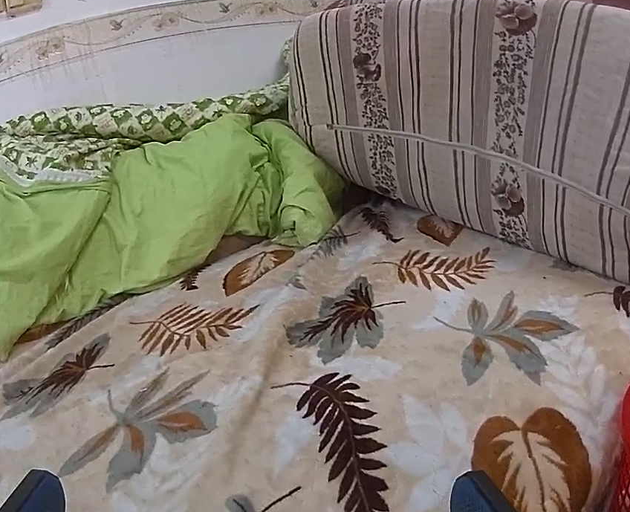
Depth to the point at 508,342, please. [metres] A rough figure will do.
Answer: I'd estimate 0.41 m.
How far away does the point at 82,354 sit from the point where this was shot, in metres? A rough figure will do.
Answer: The camera is 0.52 m from the point at 82,354.
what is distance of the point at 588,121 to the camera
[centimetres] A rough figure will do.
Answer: Estimated at 46 cm.
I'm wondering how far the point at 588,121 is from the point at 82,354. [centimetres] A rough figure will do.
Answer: Estimated: 69 cm.
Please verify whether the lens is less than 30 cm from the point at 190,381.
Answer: no
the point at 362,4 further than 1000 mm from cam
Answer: no
